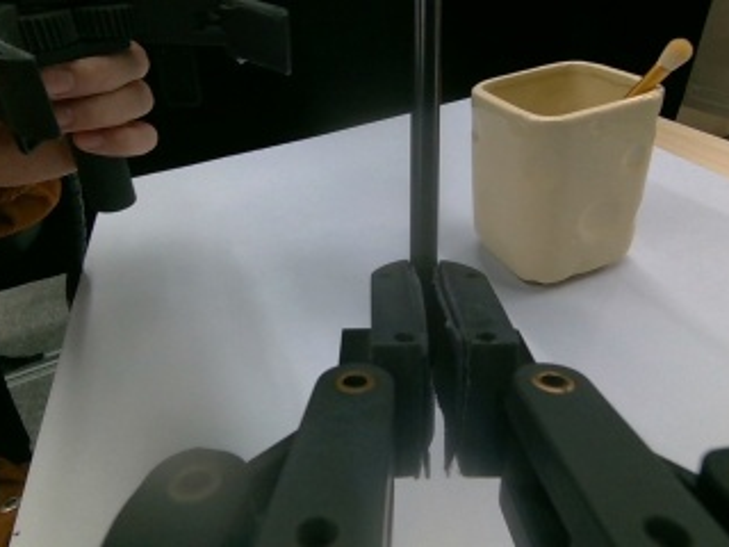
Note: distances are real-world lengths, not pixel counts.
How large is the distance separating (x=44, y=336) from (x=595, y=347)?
1.79 m

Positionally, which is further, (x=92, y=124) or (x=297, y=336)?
(x=297, y=336)

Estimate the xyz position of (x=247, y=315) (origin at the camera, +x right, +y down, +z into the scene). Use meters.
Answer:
(-0.077, 0.028, 0.327)

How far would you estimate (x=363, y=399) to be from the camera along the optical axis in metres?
0.07

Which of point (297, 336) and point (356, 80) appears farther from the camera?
point (356, 80)

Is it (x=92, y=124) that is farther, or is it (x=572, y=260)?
(x=572, y=260)

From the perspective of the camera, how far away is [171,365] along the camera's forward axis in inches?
11.78

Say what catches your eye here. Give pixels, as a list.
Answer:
- handle (422, 137)

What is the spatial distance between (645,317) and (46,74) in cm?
31.0

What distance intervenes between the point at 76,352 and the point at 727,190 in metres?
0.47

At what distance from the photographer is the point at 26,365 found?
1500 mm

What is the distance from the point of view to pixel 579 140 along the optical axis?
244 mm

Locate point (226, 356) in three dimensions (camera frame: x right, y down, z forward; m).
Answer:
(-0.082, 0.050, 0.298)

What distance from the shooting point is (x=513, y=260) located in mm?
307

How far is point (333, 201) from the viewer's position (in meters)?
0.43

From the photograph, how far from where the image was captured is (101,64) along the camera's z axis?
8.34 inches

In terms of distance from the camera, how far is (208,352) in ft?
1.00

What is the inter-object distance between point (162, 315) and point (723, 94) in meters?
1.66
